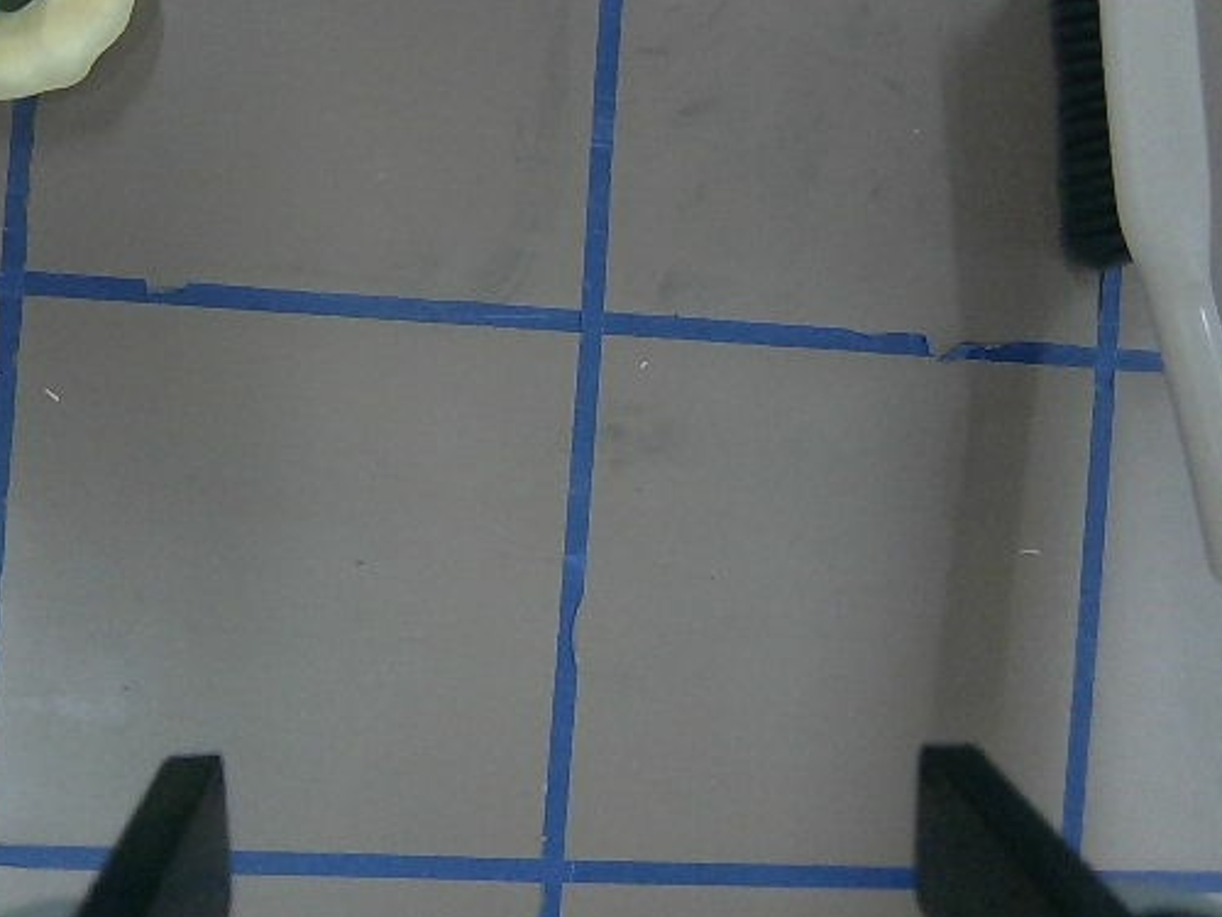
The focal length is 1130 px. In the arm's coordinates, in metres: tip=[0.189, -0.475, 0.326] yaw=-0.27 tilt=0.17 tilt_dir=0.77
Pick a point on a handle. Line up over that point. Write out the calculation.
Handle: pixel (1201, 377)
Going straight down, the gripper lands at: (447, 543)
Gap right in the picture ≈ 0.298 m
Gap up in the picture ≈ 0.064 m
Picture right, in the arm's axes = (cos(yaw), sin(yaw)) = (cos(-0.27), sin(-0.27)) = (0.964, -0.267)
Picture up, in the arm's axes = (-sin(yaw), cos(yaw)) = (0.267, 0.964)
Move = gap right · picture right + gap up · picture up = 0.298 · (0.964, -0.267) + 0.064 · (0.267, 0.964) = (0.304, -0.018) m
New position = tip + move = (0.189, -0.475) + (0.304, -0.018) = (0.493, -0.493) m
Distance to move = √(0.304² + (-0.018)²) = 0.305 m
Lined up before the move (within 0.02 m)? 0.305 ≥ 0.02, so no
